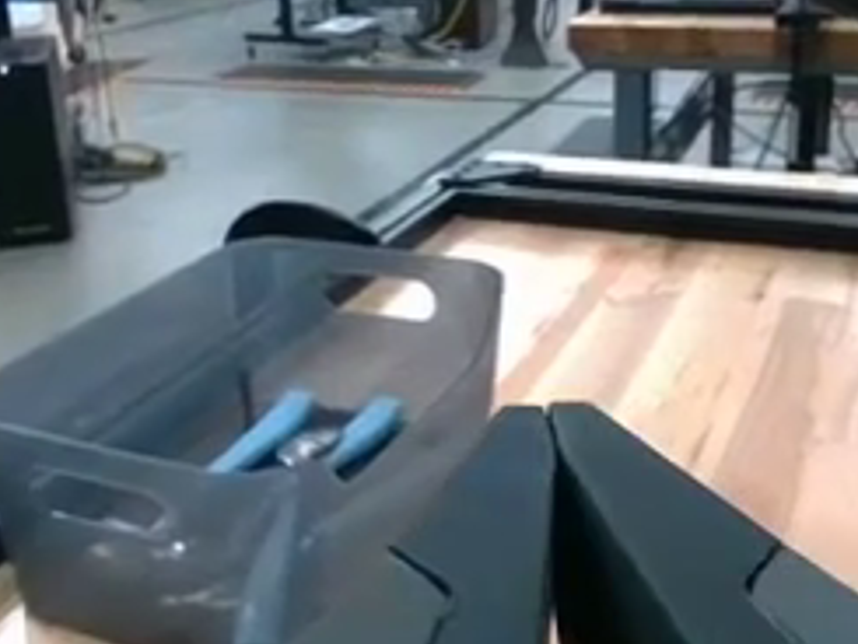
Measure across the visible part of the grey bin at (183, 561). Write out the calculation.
True span ≈ 20.8 cm
Edge pixels: (20, 578), (496, 318)
Span in pixels = √((496 − 20)² + (578 − 318)²) = 542 px
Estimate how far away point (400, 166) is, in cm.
412.3
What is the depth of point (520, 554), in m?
0.073
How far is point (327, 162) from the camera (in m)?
4.229
